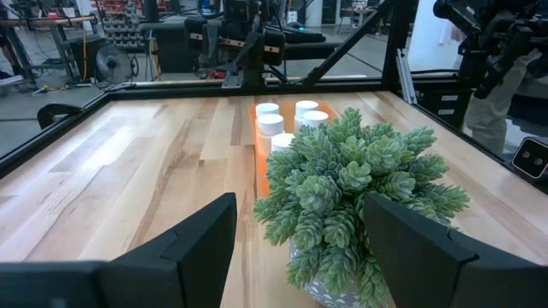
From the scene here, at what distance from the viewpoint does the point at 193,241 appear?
6.7 centimetres

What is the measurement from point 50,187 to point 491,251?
0.483 m

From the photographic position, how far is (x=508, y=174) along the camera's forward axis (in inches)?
15.50

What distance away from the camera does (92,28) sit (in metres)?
3.152

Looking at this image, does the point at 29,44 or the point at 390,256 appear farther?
the point at 29,44

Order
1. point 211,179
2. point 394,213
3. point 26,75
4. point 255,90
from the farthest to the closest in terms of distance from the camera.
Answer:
1. point 26,75
2. point 255,90
3. point 211,179
4. point 394,213

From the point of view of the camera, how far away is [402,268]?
3.10 inches

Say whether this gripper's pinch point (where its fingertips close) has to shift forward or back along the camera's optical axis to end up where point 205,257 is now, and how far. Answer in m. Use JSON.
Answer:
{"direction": "back", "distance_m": 0.039}

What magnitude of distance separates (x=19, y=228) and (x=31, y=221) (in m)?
0.012

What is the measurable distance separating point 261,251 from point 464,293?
245 millimetres

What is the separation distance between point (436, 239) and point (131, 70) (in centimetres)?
353.7

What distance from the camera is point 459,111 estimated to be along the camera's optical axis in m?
0.775

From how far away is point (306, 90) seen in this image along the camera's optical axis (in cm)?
73.1

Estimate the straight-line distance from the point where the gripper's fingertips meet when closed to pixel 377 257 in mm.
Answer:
33

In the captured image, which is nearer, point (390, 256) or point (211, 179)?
point (390, 256)

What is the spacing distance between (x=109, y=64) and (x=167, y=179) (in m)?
3.221

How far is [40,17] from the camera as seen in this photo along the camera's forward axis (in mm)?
3033

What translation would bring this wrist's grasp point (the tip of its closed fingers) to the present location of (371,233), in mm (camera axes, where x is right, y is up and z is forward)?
(23, -8, -11)

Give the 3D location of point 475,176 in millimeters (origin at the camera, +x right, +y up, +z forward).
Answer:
(287, -29, 395)

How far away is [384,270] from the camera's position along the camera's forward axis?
0.089 metres

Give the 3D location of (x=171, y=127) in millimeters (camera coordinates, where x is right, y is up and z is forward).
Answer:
(-200, 57, 528)

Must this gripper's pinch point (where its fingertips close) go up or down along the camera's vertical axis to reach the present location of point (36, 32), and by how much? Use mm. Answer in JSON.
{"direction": "up", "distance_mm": 1437}

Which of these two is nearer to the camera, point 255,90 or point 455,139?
point 455,139

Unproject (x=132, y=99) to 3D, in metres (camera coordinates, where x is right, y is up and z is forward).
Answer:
(-0.347, 0.137, 0.663)

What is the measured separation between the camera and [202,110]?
589mm

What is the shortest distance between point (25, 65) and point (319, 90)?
359.1cm

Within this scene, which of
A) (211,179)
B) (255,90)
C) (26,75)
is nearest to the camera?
(211,179)
